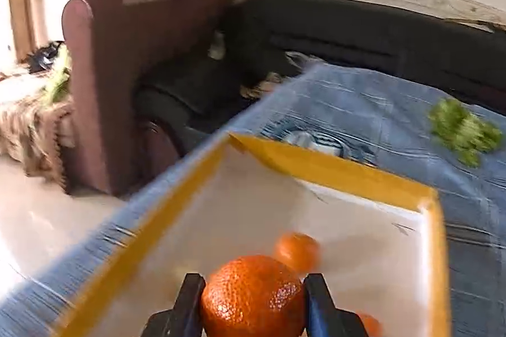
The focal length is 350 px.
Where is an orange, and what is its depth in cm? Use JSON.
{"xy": [251, 302], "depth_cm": 10.0}
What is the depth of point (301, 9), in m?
1.466
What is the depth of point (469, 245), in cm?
30.6
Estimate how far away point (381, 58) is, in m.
1.385
